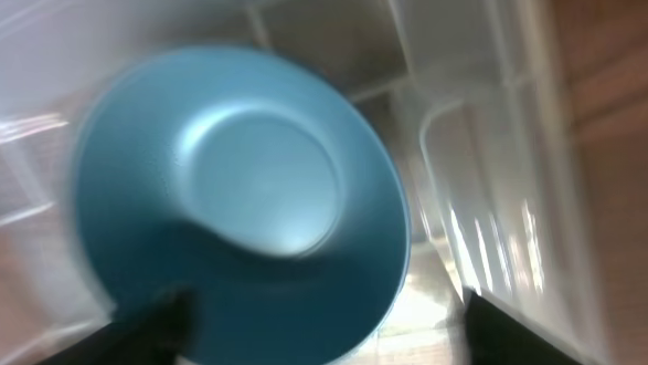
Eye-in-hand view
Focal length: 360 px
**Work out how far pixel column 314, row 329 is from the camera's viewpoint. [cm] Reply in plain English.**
I'd say 18.6cm.

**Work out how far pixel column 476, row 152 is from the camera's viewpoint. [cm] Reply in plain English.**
I'd say 20.6cm.

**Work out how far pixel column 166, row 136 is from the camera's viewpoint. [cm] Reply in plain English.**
I'd say 19.3cm.

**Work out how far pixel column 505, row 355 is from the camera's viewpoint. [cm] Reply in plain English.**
I'd say 7.5cm.

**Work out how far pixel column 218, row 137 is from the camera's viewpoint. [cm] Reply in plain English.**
I'd say 20.3cm.

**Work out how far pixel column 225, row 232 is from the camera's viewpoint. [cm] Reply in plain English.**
I'd say 21.9cm.

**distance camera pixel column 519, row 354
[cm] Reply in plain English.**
The depth is 6.9cm.

